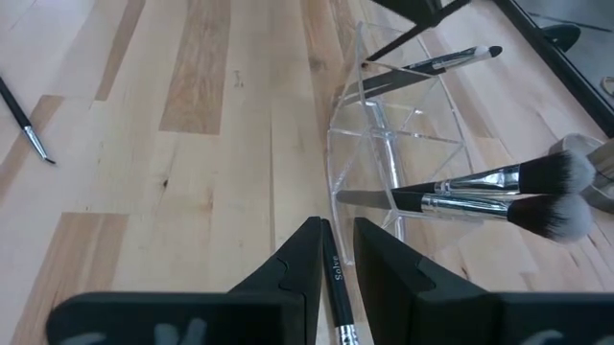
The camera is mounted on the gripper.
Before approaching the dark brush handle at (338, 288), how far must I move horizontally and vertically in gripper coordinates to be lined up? 0.9 cm right; 8.7 cm down.
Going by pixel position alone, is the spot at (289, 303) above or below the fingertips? Below.
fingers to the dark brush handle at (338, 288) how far 11.1 cm.
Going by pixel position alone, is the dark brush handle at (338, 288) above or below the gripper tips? Below.
